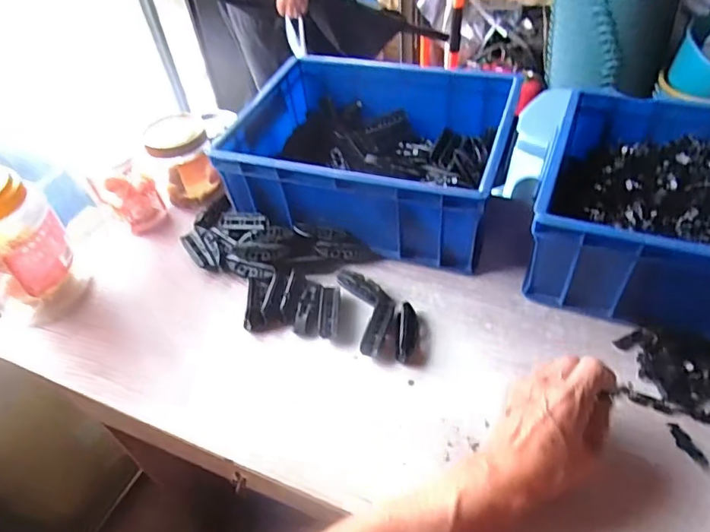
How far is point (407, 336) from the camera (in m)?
0.536
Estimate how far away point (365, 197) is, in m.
0.623
